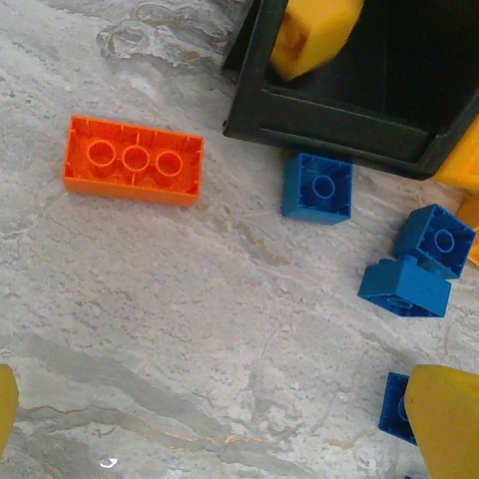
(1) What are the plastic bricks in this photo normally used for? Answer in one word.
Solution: Building
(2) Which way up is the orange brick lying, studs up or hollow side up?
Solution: Hollow side up
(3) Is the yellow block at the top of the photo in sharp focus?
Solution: No, the yellow block at the top looks blurry.
(4) the red-orange lego seen at (134,161) how wide
Solution: 1.4 in
